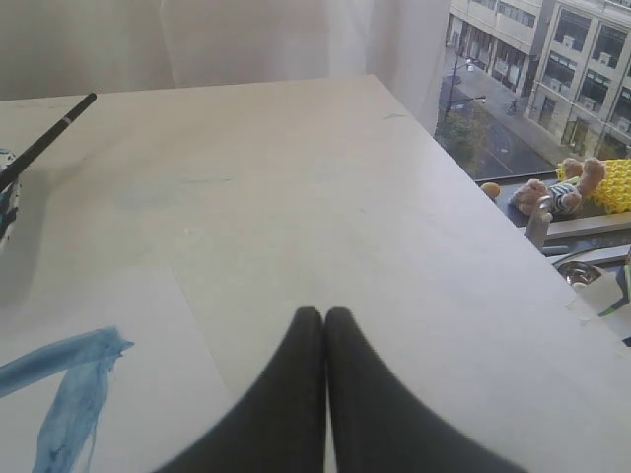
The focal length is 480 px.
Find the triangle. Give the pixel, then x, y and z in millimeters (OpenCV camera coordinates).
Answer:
[70, 379], at (-144, 98, 290)

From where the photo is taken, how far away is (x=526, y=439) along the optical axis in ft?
0.85

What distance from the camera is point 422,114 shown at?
87.3 centimetres

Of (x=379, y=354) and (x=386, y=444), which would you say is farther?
(x=379, y=354)

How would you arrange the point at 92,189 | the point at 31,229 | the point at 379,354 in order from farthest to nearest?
the point at 92,189 > the point at 31,229 > the point at 379,354

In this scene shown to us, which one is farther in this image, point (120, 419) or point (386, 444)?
point (120, 419)

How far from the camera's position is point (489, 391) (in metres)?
0.28

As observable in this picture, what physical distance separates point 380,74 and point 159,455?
0.69 m

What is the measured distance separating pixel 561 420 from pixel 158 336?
0.798 feet

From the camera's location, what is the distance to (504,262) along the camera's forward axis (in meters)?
0.38

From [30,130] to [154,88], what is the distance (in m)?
0.23

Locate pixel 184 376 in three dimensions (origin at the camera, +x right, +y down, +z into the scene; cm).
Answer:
(-7.7, 9.6, 29.1)

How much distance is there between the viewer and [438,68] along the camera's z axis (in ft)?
2.73

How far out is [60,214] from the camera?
0.43 metres

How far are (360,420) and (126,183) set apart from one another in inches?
17.74

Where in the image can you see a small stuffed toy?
[568, 188]

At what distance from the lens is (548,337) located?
31.6cm

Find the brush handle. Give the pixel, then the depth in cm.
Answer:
(43, 143), 50.2 cm

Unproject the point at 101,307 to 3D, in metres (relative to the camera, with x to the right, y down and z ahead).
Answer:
(-0.148, 0.064, 0.338)

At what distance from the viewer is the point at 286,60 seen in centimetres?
77.9
